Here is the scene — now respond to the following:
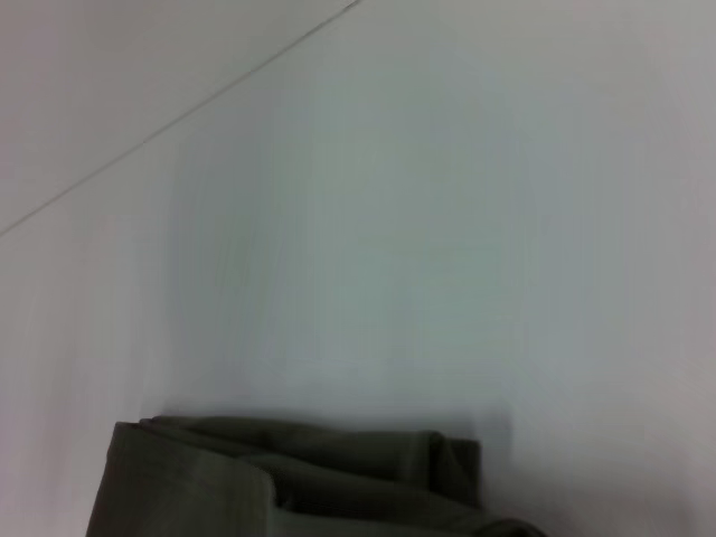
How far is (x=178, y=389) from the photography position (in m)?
0.380

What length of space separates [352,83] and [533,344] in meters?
0.169

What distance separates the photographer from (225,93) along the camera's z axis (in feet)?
1.378

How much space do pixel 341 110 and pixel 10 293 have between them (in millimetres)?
393

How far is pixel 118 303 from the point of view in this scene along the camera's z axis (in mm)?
452

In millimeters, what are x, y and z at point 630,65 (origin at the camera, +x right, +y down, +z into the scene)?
(93, -72, 241)

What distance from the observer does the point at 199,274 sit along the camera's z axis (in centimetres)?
39.3

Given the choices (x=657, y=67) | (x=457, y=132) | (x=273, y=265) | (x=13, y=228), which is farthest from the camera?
(x=13, y=228)

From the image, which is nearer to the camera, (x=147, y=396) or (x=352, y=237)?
(x=352, y=237)

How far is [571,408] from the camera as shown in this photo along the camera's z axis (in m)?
0.226

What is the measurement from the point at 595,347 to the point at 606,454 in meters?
0.034

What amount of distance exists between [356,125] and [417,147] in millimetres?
45

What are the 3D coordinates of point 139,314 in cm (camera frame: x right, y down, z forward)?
(-14.2, 2.8, 42.9)

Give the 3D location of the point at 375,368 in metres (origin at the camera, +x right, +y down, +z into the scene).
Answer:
(0.004, 0.042, 0.286)

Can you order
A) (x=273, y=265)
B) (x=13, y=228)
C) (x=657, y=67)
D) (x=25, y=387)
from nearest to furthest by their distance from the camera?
(x=657, y=67)
(x=273, y=265)
(x=25, y=387)
(x=13, y=228)

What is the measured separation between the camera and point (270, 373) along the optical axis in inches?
13.01

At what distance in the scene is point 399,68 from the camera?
1.050ft

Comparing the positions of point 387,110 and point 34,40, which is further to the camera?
point 34,40

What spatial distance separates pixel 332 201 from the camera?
1.082 ft

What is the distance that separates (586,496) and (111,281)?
355 millimetres

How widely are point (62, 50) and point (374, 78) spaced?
43.2 centimetres

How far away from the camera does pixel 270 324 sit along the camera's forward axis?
33.9 cm

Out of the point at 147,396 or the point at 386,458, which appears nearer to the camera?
the point at 386,458
